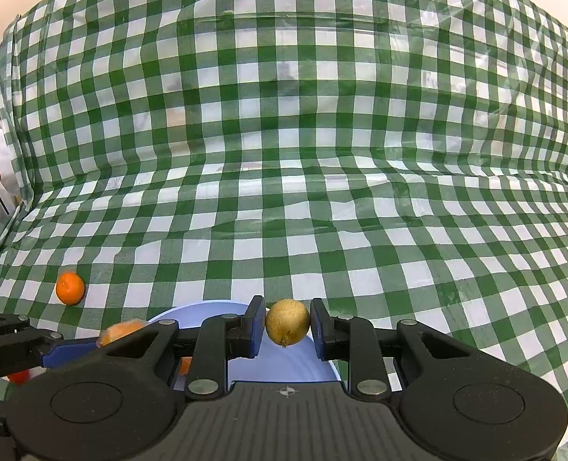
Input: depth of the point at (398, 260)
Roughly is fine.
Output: 0.31 m.
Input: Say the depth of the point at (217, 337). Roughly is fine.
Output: 0.08 m.
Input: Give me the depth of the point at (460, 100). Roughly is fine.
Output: 0.41 m.
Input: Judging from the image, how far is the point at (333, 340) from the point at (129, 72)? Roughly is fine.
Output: 0.48 m.
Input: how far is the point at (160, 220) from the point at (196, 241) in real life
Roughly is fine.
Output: 0.08 m.
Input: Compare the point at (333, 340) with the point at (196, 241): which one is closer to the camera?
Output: The point at (333, 340).
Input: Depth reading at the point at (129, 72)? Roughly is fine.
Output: 0.36 m.
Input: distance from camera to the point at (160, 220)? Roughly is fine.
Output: 0.37 m.
